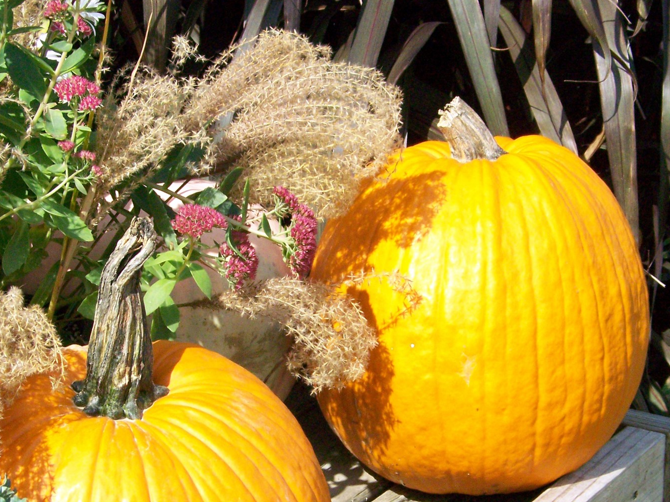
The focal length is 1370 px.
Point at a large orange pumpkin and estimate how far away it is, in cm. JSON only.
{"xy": [486, 312], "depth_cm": 104.1}
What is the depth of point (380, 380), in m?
1.08
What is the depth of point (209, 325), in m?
1.11
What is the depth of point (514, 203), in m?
1.05
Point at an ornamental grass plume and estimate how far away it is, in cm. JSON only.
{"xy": [296, 119], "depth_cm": 96.2}
